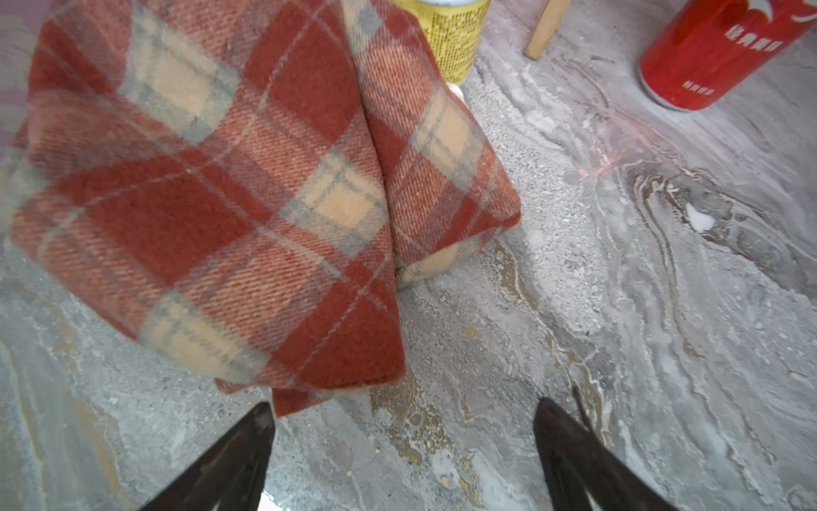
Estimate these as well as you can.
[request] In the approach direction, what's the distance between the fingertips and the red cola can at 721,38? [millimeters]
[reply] Around 161 mm.
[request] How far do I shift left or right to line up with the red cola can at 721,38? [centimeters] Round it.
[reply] Right: 20 cm.
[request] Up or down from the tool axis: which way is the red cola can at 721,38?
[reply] Up.
